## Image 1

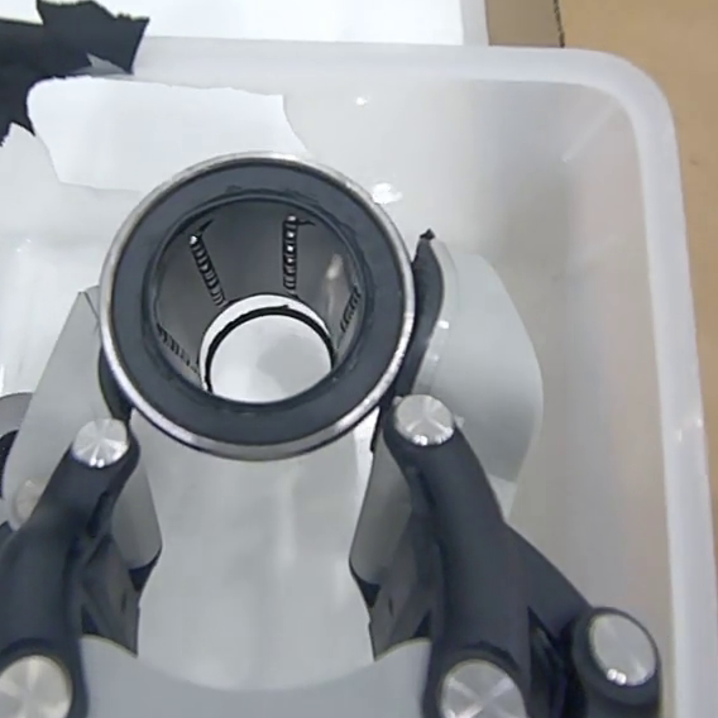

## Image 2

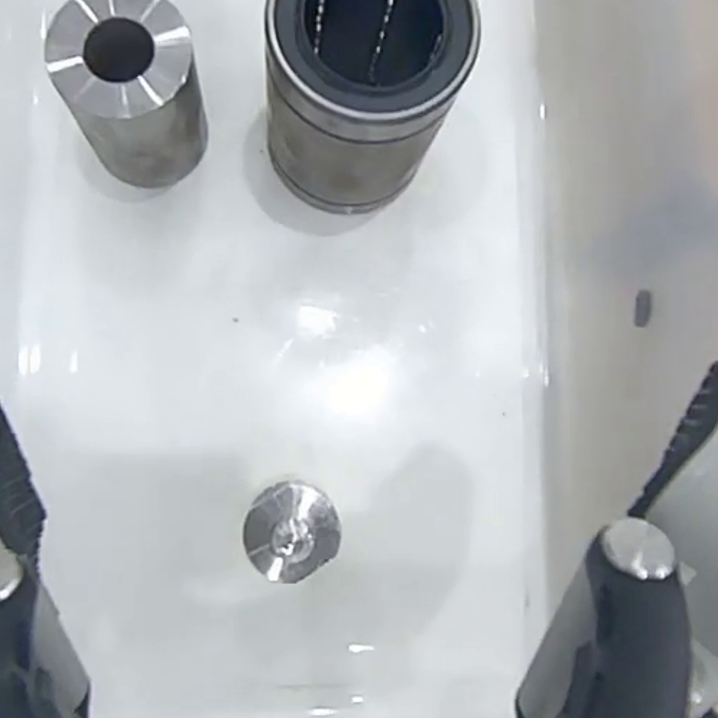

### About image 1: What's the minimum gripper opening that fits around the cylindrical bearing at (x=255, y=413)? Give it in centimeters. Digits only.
5.3

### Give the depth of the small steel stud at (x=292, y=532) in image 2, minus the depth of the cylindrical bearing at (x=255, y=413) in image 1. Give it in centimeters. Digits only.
7.1

